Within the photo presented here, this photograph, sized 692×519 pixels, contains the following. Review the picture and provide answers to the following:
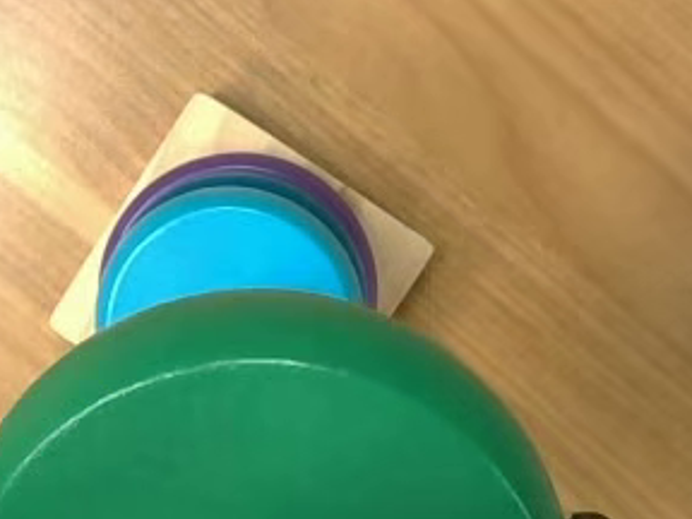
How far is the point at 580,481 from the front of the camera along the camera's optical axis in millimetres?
309

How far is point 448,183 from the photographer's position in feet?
0.97

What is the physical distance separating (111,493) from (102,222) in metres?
0.22

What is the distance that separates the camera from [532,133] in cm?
29.5

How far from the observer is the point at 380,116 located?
0.952 ft

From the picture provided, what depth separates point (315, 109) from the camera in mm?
288

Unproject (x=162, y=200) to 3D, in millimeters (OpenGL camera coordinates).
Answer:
(-49, 16, -244)

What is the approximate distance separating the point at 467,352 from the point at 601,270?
0.05m

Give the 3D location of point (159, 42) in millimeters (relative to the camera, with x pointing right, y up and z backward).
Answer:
(-58, 67, -282)

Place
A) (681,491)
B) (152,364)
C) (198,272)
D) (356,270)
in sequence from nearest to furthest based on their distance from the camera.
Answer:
1. (152,364)
2. (198,272)
3. (356,270)
4. (681,491)

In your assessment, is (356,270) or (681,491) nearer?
(356,270)

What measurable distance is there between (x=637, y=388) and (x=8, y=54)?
0.22 meters

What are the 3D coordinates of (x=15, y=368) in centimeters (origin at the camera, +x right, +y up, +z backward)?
(-10.5, -3.5, -29.0)

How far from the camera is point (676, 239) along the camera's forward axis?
302 mm

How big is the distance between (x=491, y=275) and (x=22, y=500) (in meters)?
0.23

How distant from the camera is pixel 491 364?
302 mm

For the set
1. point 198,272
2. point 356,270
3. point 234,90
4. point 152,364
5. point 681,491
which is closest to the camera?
point 152,364

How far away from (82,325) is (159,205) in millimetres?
66

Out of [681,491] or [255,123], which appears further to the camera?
[681,491]

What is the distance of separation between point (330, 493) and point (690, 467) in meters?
0.26

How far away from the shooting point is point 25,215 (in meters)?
0.28

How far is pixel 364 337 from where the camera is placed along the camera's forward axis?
0.09 m
